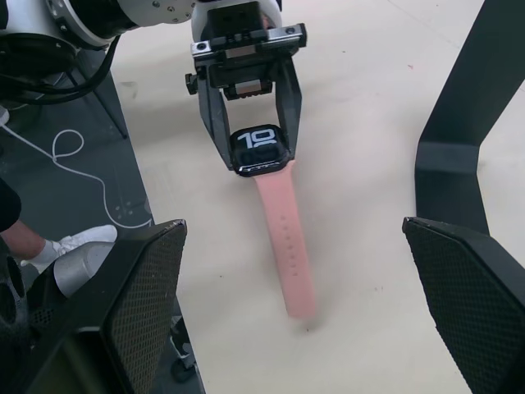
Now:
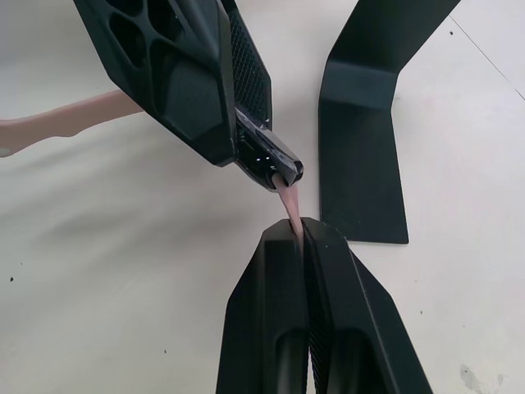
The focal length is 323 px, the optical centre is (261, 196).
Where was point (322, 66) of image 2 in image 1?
[415, 148]
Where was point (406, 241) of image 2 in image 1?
hidden
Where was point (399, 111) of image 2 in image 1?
[486, 174]
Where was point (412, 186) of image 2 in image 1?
[502, 232]
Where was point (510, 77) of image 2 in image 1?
out of view
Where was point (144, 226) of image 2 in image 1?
hidden
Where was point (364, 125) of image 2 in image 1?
[454, 186]
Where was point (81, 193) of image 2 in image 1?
[256, 235]
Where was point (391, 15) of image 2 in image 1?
[462, 108]
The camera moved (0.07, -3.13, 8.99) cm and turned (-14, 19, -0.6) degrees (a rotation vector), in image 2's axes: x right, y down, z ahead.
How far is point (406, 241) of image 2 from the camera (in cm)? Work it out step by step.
In image 1: hidden, so can't triangulate
Depth by eye ≈ 18.9 cm
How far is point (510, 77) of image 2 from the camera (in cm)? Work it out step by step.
In image 1: out of view, so can't triangulate
Depth by eye ≈ 26.7 cm
